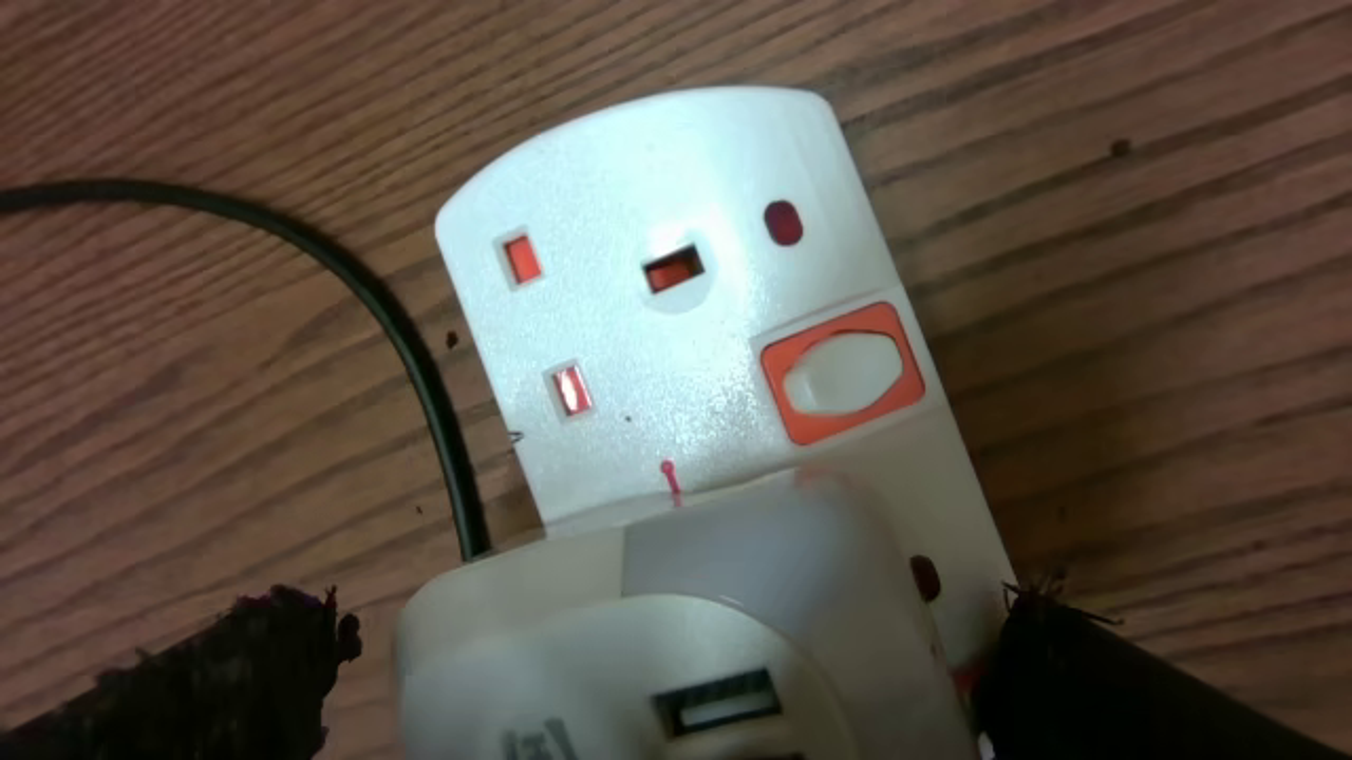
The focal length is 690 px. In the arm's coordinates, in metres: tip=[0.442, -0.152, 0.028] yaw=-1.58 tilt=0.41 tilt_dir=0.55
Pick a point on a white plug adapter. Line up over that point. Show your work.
White plug adapter: pixel (698, 632)
Where the gripper would land: (668, 628)
Error right in the picture ≈ 0.008 m
Error up in the picture ≈ 0.011 m
Picture right, in the arm's axes = (cos(yaw), sin(yaw)) = (cos(-1.58), sin(-1.58)) = (-0.009, -1.000)
Picture up, in the arm's axes = (-sin(yaw), cos(yaw)) = (1.000, -0.009)
Move = error right × picture right + error up × picture up = 0.008 × (-0.009, -1.000) + 0.011 × (1.000, -0.009) = (0.011, -0.008) m
Target = tip + move = (0.442, -0.152) + (0.011, -0.008) = (0.453, -0.160) m
Distance to move = √(0.011² + (-0.008)²) = 0.014 m
Lined up to begin with (within 0.02 m)? 0.014 < 0.02, so yes
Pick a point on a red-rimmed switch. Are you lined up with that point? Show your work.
Red-rimmed switch: pixel (848, 378)
Where the gripper would land: (668, 628)
Error right in the picture ≈ 0.024 m
Error up in the picture ≈ 0.034 m
Picture right, in the arm's axes = (cos(yaw), sin(yaw)) = (cos(-1.58), sin(-1.58)) = (-0.009, -1.000)
Picture up, in the arm's axes = (-sin(yaw), cos(yaw)) = (1.000, -0.009)
Move = error right × picture right + error up × picture up = 0.024 × (-0.009, -1.000) + 0.034 × (1.000, -0.009) = (0.034, -0.024) m
Target = tip + move = (0.442, -0.152) + (0.034, -0.024) = (0.476, -0.176) m
Distance to move = √(0.034² + (-0.024)²) = 0.042 m
Lined up (within 0.02 m)? 0.042 ≥ 0.02, so no
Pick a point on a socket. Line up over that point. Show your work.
Socket: pixel (632, 233)
Where the gripper would land: (668, 628)
Error right in the picture ≈ -0.009 m
Error up in the picture ≈ 0.056 m
Picture right, in the arm's axes = (cos(yaw), sin(yaw)) = (cos(-1.58), sin(-1.58)) = (-0.009, -1.000)
Picture up, in the arm's axes = (-sin(yaw), cos(yaw)) = (1.000, -0.009)
Move = error right × picture right + error up × picture up = -0.009 × (-0.009, -1.000) + 0.056 × (1.000, -0.009) = (0.056, 0.008) m
Target = tip + move = (0.442, -0.152) + (0.056, 0.008) = (0.498, -0.144) m
Distance to move = √(0.056² + 0.008²) = 0.057 m
Lined up to begin with (within 0.02 m)? 0.057 ≥ 0.02, so no
